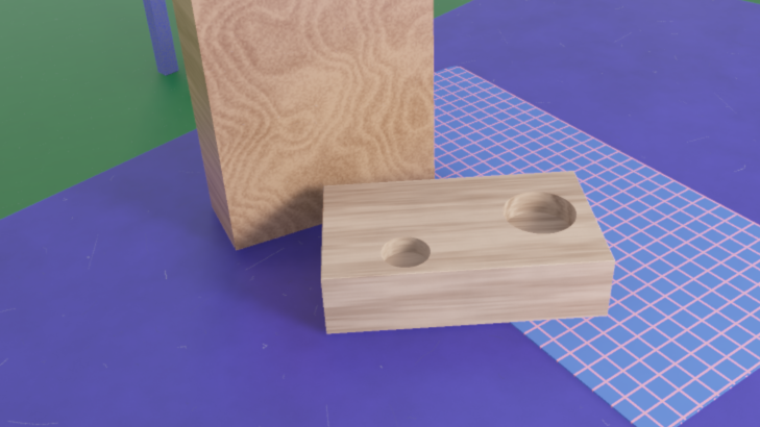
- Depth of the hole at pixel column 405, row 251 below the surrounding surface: 0.5in
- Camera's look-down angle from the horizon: 35 deg
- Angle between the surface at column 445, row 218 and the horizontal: 0 deg
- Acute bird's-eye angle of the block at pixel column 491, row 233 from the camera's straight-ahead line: 89 deg
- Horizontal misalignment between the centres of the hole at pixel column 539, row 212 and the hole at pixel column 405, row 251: 4.1in
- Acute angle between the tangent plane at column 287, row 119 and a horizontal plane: 90 deg
